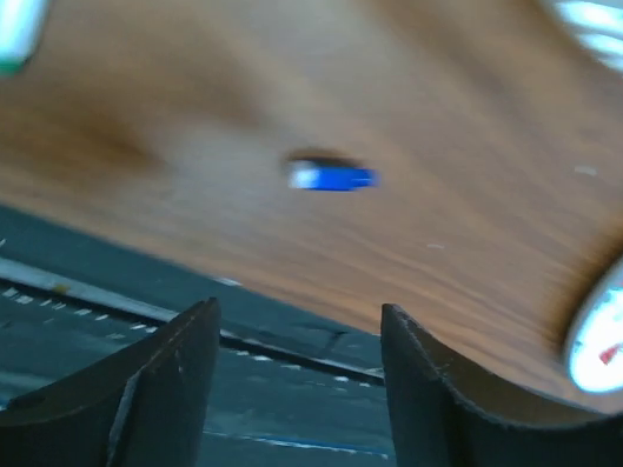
(1) Looking at this photo, what's the depth of the surface at (70, 199), in inches? Reply in plain English.
Solution: The surface at (70, 199) sits 7.2 inches from the camera.
(2) Looking at this photo, what's the depth of the surface at (217, 257), in inches? Reply in plain English.
Solution: The surface at (217, 257) sits 8.7 inches from the camera.
(3) Looking at this photo, what's the depth of the surface at (132, 97), in inches? Reply in plain English.
Solution: The surface at (132, 97) sits 6.8 inches from the camera.
(4) Looking at this photo, what's the depth of the surface at (403, 99), in inches? Reply in plain English.
Solution: The surface at (403, 99) sits 8.4 inches from the camera.
(5) Looking at this photo, what's the depth of the surface at (575, 14), in inches? Reply in plain English.
Solution: The surface at (575, 14) sits 7.5 inches from the camera.
(6) Looking at this photo, what's the depth of the surface at (369, 271), in inches? Reply in plain English.
Solution: The surface at (369, 271) sits 10.4 inches from the camera.
(7) What's the depth to the surface at (163, 79), in inches? Reply in plain English.
Solution: From where the picture was taken, the surface at (163, 79) is about 6.8 inches away.
